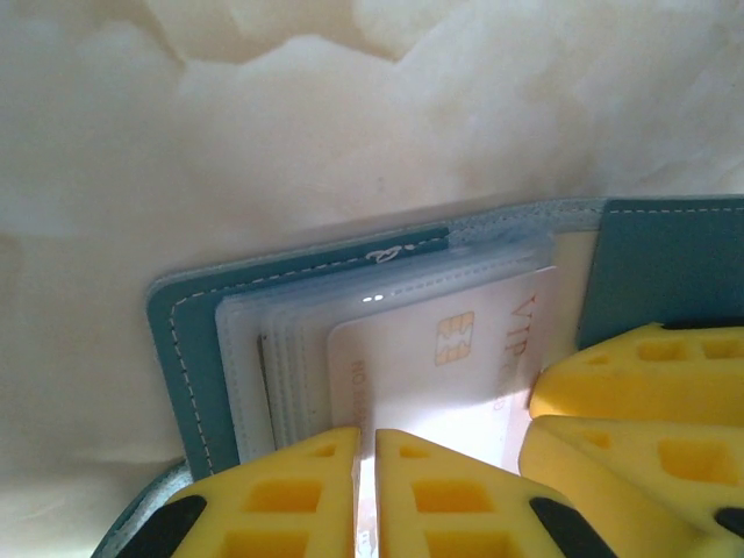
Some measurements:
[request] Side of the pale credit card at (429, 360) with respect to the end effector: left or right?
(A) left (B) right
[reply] B
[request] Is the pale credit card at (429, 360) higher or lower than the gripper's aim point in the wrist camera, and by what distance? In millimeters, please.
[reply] 16 mm up
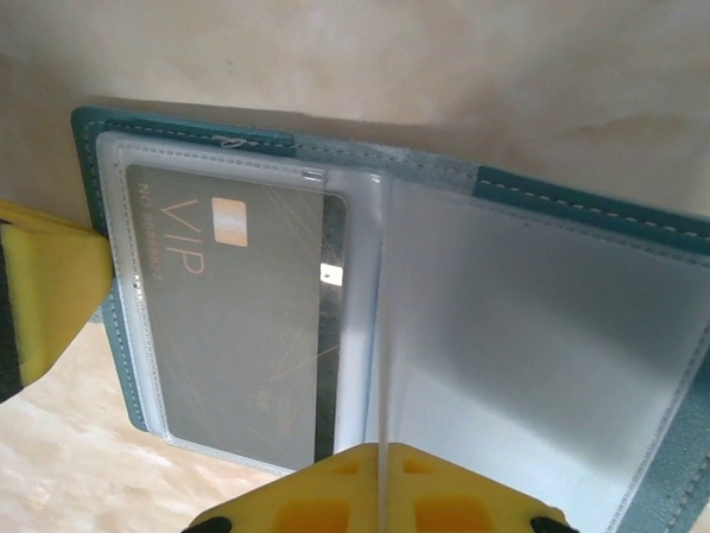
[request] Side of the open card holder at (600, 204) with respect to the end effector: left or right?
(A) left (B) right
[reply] B
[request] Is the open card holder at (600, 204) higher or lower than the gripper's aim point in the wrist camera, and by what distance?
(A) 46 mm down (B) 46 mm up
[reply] B
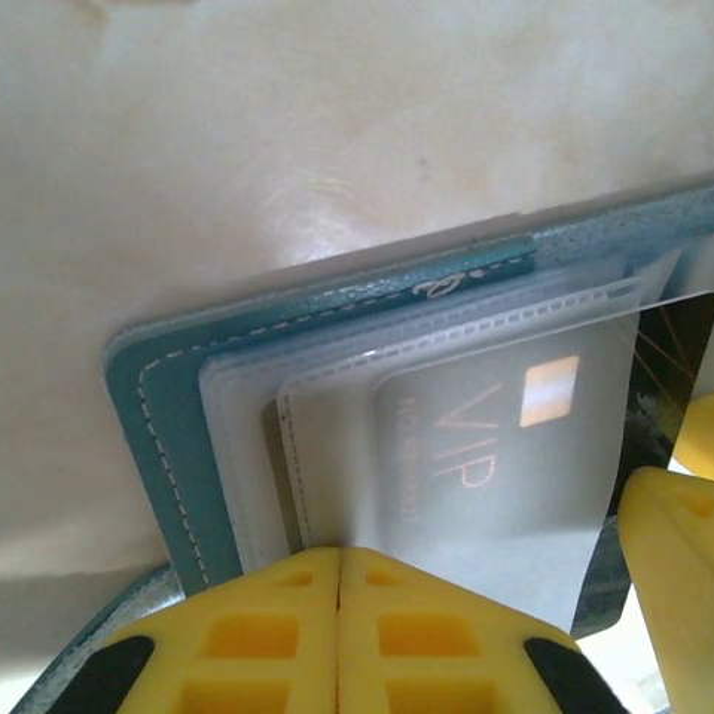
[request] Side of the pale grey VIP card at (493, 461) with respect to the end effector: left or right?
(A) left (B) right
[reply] B
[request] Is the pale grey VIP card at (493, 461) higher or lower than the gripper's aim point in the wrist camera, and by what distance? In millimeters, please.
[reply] 17 mm up
